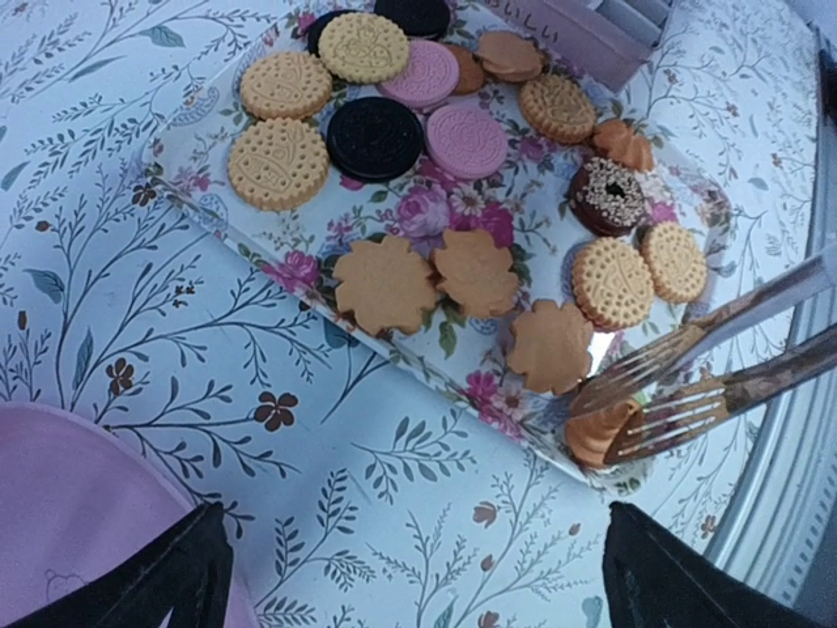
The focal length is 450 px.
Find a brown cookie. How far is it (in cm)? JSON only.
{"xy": [553, 334], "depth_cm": 19.4}
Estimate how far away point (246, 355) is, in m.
0.184
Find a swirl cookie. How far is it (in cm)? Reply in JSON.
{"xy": [277, 169], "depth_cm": 18.9}
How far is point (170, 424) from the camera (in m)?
0.171
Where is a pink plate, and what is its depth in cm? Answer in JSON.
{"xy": [83, 500], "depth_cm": 14.9}
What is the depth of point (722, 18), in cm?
33.8
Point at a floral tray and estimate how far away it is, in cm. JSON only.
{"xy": [458, 353], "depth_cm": 19.8}
